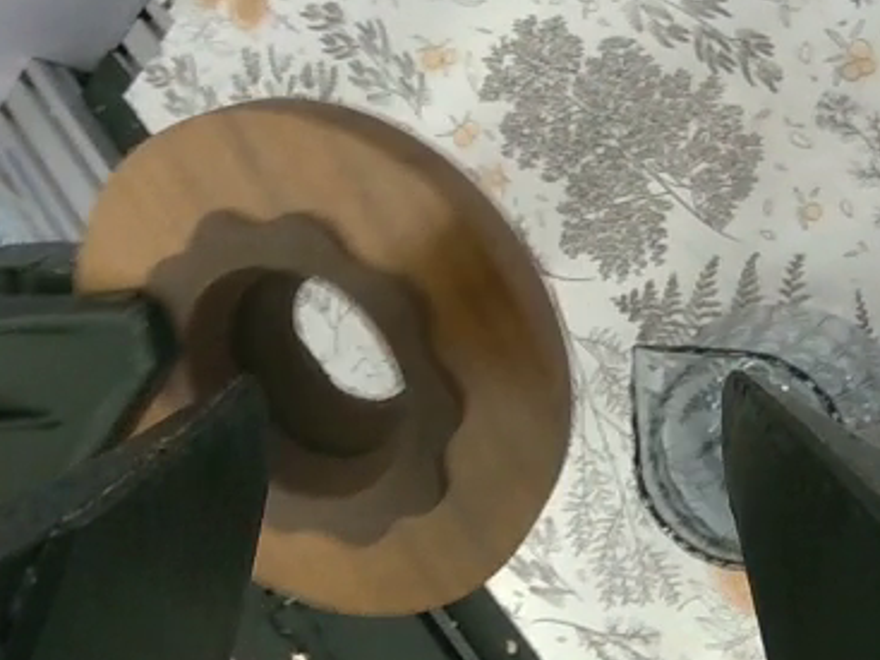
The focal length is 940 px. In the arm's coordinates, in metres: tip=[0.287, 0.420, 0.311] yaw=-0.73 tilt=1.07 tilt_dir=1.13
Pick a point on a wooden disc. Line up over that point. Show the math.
Wooden disc: at (404, 498)
Spot straight below the gripper: (504, 401)
Offset right in the picture ≈ -0.024 m
Offset up in the picture ≈ -0.017 m
Picture right, in the arm's axes = (cos(yaw), sin(yaw)) = (cos(-0.73), sin(-0.73)) = (0.745, -0.667)
Picture up, in the arm's axes = (-sin(yaw), cos(yaw)) = (0.667, 0.745)
Move = offset right * picture right + offset up * picture up = -0.024 * (0.745, -0.667) + (-0.017) * (0.667, 0.745) = (-0.029, 0.003) m
New position = tip + move = (0.287, 0.420) + (-0.029, 0.003) = (0.258, 0.423) m
Length of the move = sqrt((-0.029)^2 + 0.003^2) = 0.029 m
Lined up before the move (within 0.02 m)? 0.029 >= 0.02, so no
